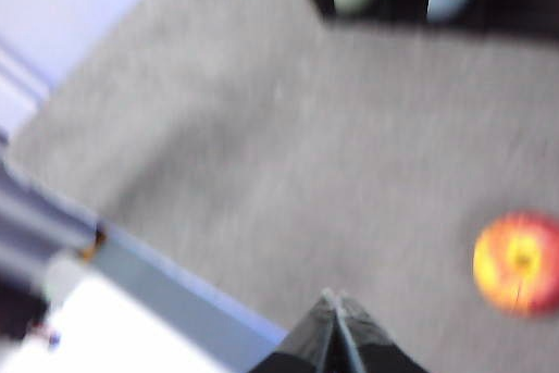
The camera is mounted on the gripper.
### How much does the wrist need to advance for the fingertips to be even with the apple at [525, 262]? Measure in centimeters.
Projected onto the approach axis, the distance from the fingertips to the apple at [525, 262] comes to 17.4 centimeters.

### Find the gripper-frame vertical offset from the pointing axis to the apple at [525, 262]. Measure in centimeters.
The gripper's vertical error to the apple at [525, 262], expressed in its own frame, is 7.5 centimeters down.

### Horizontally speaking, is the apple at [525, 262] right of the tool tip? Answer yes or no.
yes

